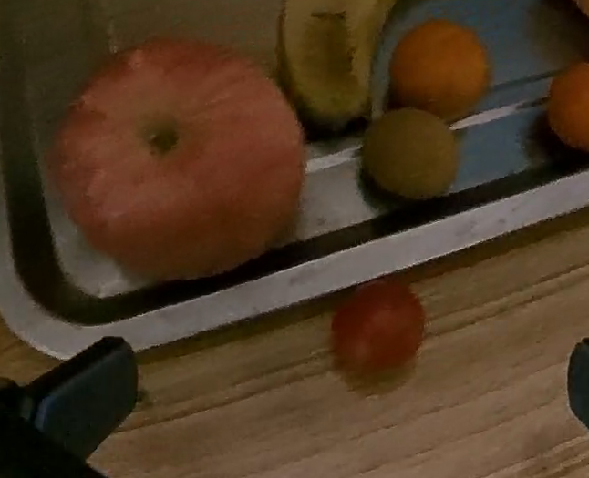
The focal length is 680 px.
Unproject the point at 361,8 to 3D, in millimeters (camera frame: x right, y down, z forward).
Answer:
(20, -72, 201)

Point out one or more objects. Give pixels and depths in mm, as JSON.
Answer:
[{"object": "small red tomato", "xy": [377, 326], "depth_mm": 174}, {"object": "kiwi", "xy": [409, 153], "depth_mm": 190}]

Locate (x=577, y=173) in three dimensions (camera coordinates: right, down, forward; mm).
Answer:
(87, -19, 193)

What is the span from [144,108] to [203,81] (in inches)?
0.62

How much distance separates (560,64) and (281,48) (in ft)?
0.324

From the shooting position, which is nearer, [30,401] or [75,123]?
[30,401]

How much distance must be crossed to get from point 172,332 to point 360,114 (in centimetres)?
8.7

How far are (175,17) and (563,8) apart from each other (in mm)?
143

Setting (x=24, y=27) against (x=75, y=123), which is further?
(x=24, y=27)

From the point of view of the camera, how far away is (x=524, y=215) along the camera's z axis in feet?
0.623

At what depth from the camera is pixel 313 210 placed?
20.4 cm

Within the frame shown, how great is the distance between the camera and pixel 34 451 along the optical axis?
0.283 ft

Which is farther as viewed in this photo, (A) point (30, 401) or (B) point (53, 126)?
(B) point (53, 126)

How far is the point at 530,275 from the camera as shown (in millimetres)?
197

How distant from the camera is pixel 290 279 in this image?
186 millimetres

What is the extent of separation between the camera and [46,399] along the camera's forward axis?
10.6 cm

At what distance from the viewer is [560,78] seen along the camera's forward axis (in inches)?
7.76

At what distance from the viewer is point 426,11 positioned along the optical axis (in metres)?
0.226
